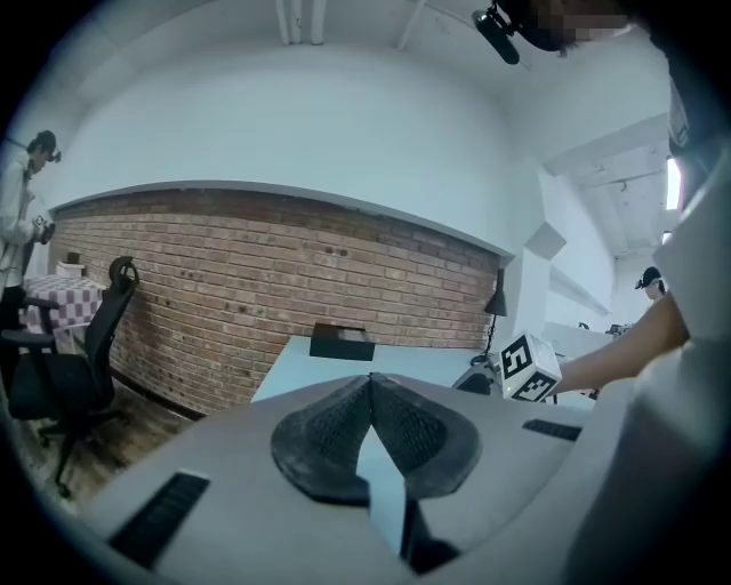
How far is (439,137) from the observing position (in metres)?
0.763

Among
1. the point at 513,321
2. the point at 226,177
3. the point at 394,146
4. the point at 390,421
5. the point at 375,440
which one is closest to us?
the point at 390,421

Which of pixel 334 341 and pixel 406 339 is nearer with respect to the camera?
pixel 334 341

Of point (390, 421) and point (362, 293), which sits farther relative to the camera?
point (362, 293)

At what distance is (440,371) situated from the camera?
0.657 meters

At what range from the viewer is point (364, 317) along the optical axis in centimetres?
87.1

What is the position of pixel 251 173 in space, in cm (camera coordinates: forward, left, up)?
(59.5, 50.8, 51.5)

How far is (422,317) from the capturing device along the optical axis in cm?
93.8

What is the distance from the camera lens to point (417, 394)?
0.238ft

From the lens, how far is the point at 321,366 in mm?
563

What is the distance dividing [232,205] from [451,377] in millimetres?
1297

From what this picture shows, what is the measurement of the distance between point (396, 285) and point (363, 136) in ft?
2.546

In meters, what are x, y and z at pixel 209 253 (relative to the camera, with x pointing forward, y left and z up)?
(0.691, 0.798, 0.186)

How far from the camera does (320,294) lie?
82.1 cm

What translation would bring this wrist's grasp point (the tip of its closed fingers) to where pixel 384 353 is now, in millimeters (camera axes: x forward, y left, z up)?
(668, -73, -246)

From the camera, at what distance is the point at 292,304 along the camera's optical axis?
795 mm

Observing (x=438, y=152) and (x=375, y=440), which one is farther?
(x=438, y=152)

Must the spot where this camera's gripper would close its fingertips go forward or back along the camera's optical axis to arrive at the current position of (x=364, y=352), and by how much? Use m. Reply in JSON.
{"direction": "forward", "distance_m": 0.552}

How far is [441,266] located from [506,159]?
102.5cm

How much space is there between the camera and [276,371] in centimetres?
46.4

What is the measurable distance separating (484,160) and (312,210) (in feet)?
3.692

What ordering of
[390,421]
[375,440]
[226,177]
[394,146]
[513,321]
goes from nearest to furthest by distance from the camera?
[390,421]
[375,440]
[226,177]
[394,146]
[513,321]

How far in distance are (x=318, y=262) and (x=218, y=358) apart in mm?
751

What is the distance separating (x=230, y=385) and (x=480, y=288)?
63.75 inches

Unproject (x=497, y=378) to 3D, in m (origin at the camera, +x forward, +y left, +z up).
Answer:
(0.221, -0.209, -0.143)

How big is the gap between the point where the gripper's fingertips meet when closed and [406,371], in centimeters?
59.3

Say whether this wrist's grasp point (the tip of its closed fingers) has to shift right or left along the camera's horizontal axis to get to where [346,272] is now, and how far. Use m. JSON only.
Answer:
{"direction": "left", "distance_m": 0.108}
